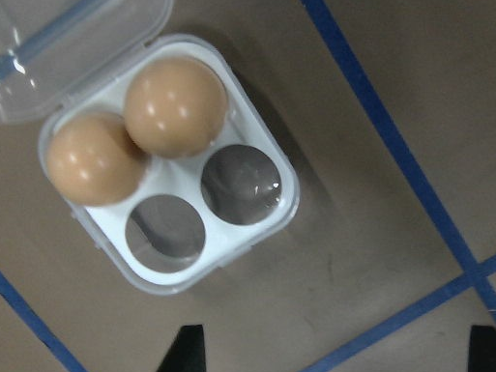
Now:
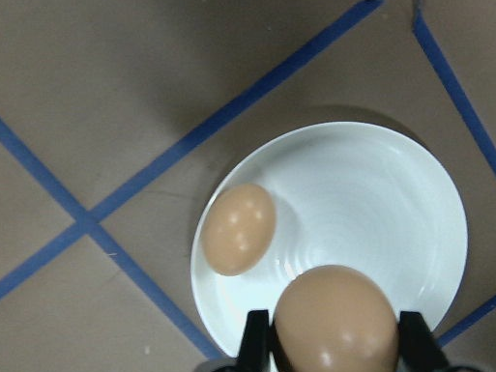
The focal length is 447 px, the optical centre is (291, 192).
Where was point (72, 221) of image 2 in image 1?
[461, 273]
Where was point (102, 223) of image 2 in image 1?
[490, 277]
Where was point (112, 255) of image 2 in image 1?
[492, 311]
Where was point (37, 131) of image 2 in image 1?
[452, 178]
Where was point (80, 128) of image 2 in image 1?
[495, 177]
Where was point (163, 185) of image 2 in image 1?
out of view
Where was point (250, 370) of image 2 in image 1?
on the gripper
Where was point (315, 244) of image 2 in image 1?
out of view
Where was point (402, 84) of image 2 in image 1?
out of view
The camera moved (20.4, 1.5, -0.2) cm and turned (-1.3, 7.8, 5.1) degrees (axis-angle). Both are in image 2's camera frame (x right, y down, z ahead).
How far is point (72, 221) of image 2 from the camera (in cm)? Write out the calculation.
Match in image 1: (461, 273)
Lens distortion: small
With the camera's turn undone = (461, 273) rotated by (1.3, -7.8, -5.1) degrees = (400, 247)
Parallax in x = 400 - 72 = 328 px
Pixels from centre = 400 - 291 = 109 px
Depth = (focal length * move right - pixels from centre * move ahead) / parallax = (447 * 20.4 - 109 * (-0.2)) / 328 = (9118.8 - (-21.8)) / 328 = 9140.6 / 328 = 27.9 cm
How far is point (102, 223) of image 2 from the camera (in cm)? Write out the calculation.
Match in image 1: (490, 277)
Lens distortion: small
With the camera's turn undone = (490, 277) rotated by (1.3, -7.8, -5.1) degrees = (426, 248)
Parallax in x = 426 - 102 = 324 px
Pixels from centre = 426 - 291 = 135 px
Depth = (focal length * move right - pixels from centre * move ahead) / parallax = (447 * 20.4 - 135 * (-0.2)) / 324 = (9118.8 - (-27)) / 324 = 9145.8 / 324 = 28.2 cm
